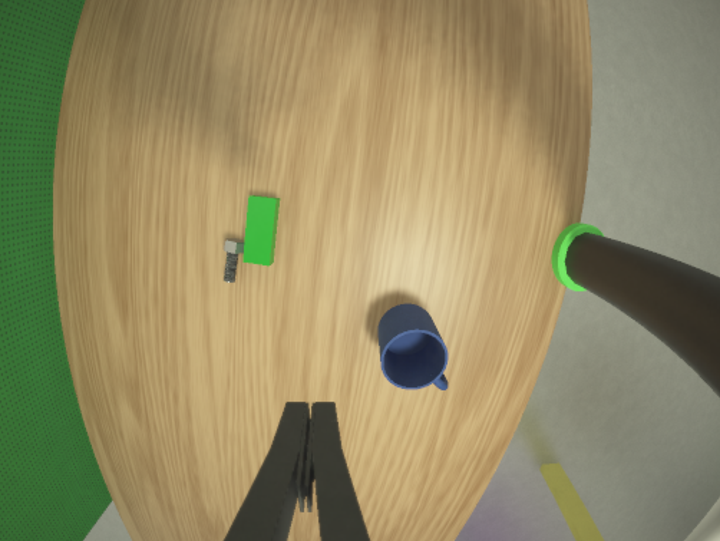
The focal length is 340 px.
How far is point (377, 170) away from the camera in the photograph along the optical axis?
38.8 cm

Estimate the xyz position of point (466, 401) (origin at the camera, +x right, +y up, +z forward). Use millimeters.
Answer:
(157, -187, 458)

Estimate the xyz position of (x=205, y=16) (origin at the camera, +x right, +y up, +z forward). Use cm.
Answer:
(-19.8, 34.0, 33.7)

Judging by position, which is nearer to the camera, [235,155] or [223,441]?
[235,155]

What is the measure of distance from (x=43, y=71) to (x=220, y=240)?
1.879ft

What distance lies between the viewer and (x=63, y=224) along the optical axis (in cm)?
40.1

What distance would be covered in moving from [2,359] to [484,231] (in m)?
0.880

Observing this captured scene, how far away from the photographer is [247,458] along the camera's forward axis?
0.490 meters

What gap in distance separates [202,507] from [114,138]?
0.693m

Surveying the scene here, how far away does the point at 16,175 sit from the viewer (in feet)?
1.310

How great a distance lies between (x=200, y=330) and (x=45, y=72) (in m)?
0.629

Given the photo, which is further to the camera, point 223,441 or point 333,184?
point 223,441

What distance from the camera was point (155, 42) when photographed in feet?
1.123

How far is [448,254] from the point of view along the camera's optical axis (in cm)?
41.0

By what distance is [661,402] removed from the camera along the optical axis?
1.246m

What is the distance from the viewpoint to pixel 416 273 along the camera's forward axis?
415 mm

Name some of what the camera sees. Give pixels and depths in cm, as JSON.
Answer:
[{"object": "mug", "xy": [412, 350], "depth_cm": 43.5}, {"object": "bolt", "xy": [233, 257], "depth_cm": 39.4}, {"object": "block", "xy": [261, 230], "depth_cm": 38.5}]
